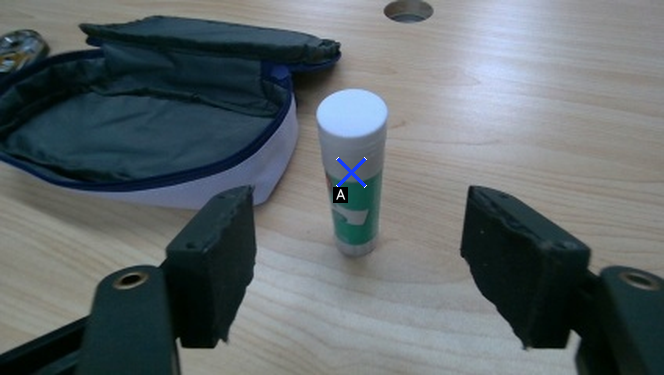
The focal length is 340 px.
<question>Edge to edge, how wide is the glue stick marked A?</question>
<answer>23 millimeters</answer>
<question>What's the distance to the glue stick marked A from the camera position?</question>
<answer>133 millimeters</answer>
